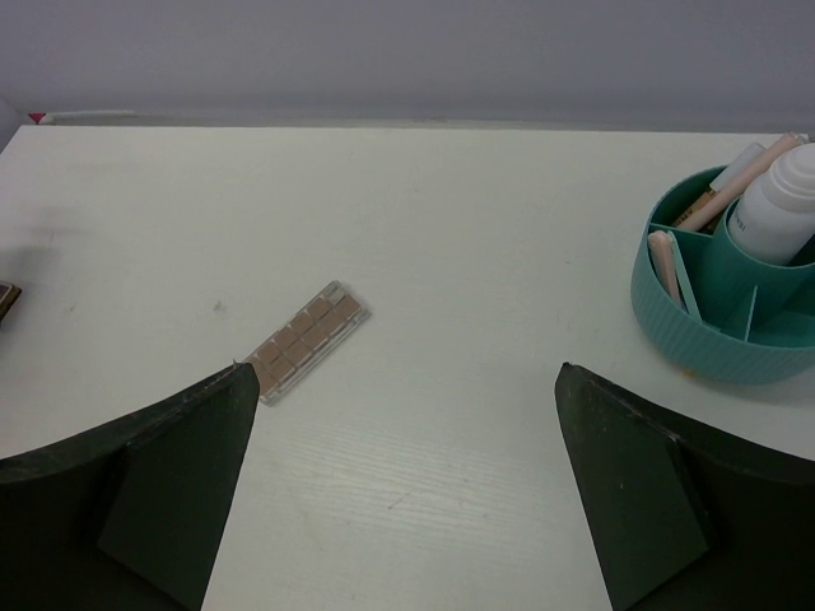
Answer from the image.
Estimate the left/right move needed to align the gripper with the pale pink stick @ x=726, y=191.
(A) right: 22.8 centimeters (B) left: 22.8 centimeters
Answer: A
Estimate the left/right move needed to align the gripper with the white bottle.
(A) left: 21.2 centimeters (B) right: 21.2 centimeters
Answer: B
What is the depth gap between the gripper fingertips and the pale pink stick @ x=726, y=191, along the approach direction only?
(A) 5.2 centimeters (B) 10.4 centimeters (C) 21.1 centimeters (D) 2.6 centimeters
Answer: C
